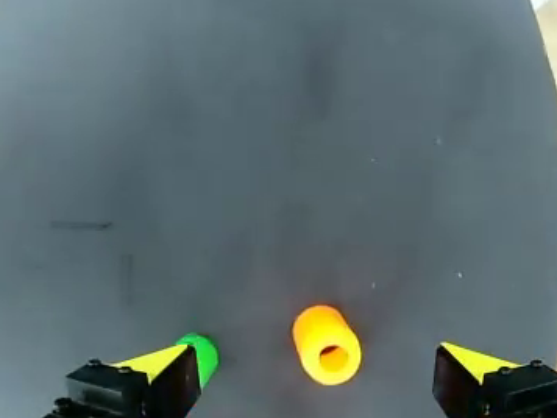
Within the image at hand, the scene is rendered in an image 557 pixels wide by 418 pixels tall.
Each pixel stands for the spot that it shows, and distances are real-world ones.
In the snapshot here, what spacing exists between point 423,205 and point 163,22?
0.230 metres

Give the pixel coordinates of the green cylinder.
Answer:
(198, 359)

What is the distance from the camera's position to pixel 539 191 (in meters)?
0.188

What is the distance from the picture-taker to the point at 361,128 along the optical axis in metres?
0.198

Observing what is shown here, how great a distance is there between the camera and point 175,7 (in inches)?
8.45

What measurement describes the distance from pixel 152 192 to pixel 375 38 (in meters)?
0.182

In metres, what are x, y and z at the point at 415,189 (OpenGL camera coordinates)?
(0.084, 0.013, -0.192)

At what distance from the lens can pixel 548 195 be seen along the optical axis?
0.188 m

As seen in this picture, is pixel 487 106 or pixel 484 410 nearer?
pixel 484 410

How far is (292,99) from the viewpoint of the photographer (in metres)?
0.201

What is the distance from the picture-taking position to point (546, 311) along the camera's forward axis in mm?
178

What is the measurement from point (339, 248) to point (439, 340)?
0.090 meters

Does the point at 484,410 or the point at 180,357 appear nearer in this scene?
the point at 484,410

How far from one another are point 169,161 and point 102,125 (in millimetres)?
64

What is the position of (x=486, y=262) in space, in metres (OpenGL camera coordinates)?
(0.136, -0.034, -0.184)

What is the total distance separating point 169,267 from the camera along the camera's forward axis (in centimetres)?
19.2

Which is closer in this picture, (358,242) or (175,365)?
(175,365)

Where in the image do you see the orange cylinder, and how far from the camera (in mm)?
(326, 343), 135 mm

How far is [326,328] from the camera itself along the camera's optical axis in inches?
5.71
